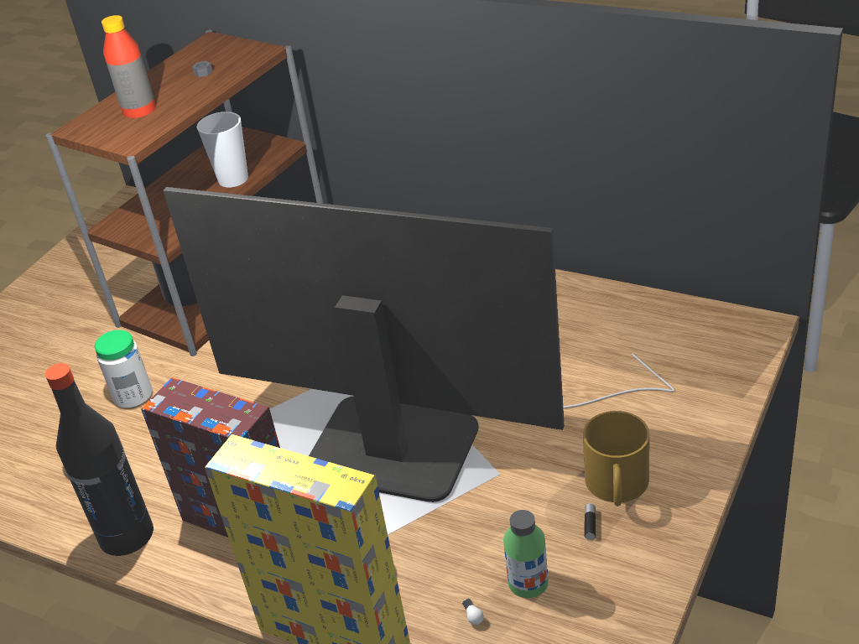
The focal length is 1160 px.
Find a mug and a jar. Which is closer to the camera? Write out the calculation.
Mug: at (621, 470), depth ≈ 150.5 cm
Jar: at (122, 368), depth ≈ 175.0 cm
Compare the depths: 150.5 < 175.0
Answer: mug
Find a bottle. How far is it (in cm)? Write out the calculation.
Location: (525, 556)
Endpoints: (505, 555), (545, 551)
Span in pixels = √((545 − 505)² + (555 − 551)²) = 40 px
Physical span ≈ 4.8 cm
Distance = focal length × physical span / span in pixels = 1160 × 4.8 / 40 = 139.2 cm
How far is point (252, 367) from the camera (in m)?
1.656
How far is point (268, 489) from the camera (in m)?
1.234
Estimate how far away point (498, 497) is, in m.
1.575
